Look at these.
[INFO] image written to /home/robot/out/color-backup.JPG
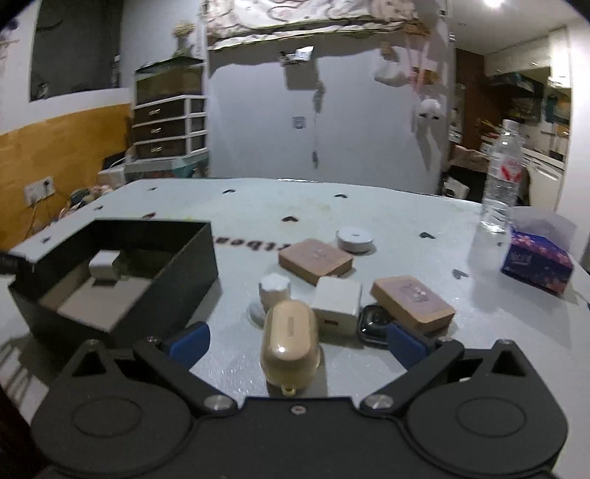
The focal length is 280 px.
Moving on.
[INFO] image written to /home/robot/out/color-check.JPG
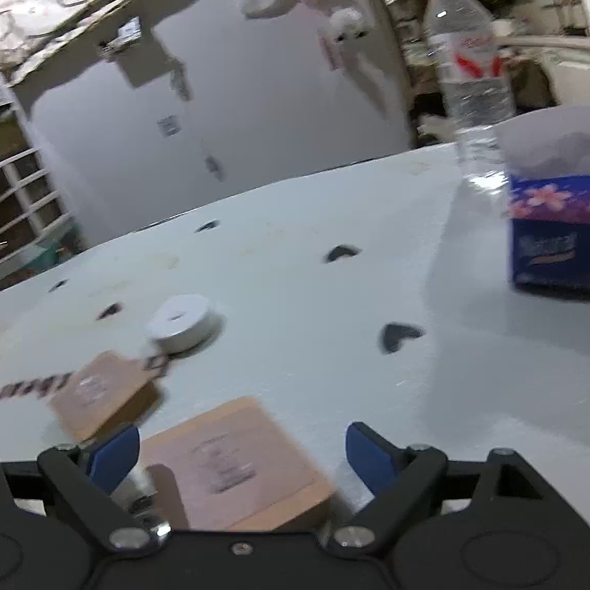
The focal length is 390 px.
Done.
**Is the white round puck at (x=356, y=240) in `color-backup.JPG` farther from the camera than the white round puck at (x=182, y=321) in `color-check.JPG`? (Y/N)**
Y.

